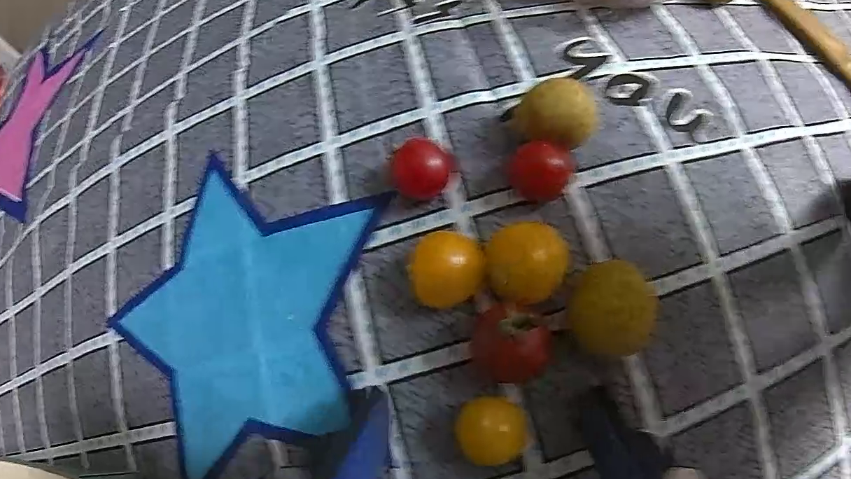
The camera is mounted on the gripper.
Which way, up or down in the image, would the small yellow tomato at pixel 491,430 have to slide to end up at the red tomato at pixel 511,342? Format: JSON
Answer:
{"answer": "up"}
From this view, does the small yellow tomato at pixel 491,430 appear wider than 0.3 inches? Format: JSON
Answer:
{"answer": true}
